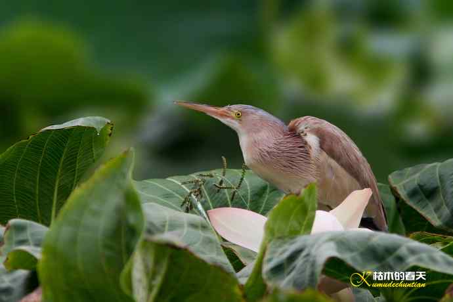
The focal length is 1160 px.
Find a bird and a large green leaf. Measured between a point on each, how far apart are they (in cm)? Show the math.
Bird: pixel (301, 156), depth: about 114.7 cm
Large green leaf: pixel (210, 194), depth: about 101.0 cm
Gap in the image plane: about 9.3 cm
Depth gap = 114.7 - 101.0 = 13.7 cm
Distance = sqrt(gap in the image plane^2 + depth gap^2) = sqrt(9.3^2 + 13.7^2) = 16.6 cm
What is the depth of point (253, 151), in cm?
112.7
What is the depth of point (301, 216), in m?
0.780
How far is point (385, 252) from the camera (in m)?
0.755
